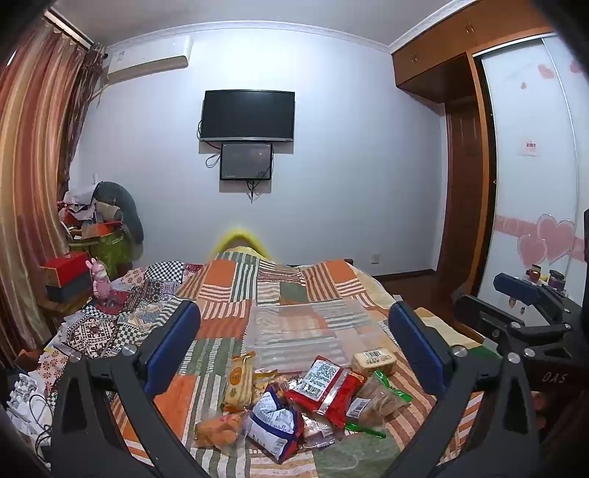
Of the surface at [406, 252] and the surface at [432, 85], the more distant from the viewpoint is the surface at [406, 252].
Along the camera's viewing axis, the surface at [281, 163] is 1.7 m out.
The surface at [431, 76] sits 1.3 m from the camera.
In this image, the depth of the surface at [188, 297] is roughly 0.7 m.
